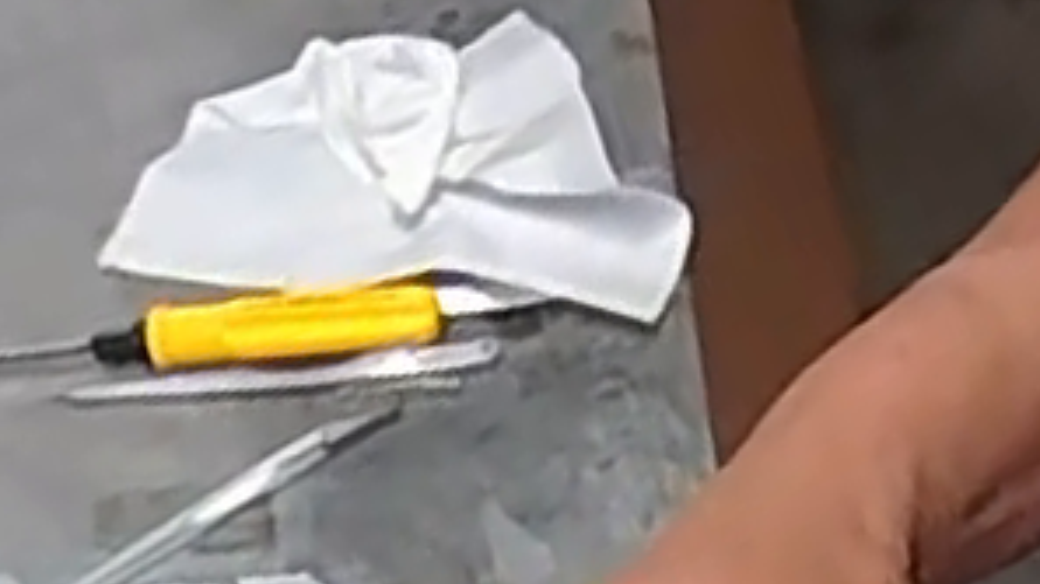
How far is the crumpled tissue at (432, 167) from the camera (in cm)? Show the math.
Edges: (137, 178), (692, 226)
Physical size ≈ 14.4 cm
Apparent size = √((692 − 137)² + (226 − 178)²) = 557 px
Focal length ≈ 2170 px
Distance from the camera = focal length × physical size / apparent size = 2170 × 14.4 / 557 = 56.1 cm
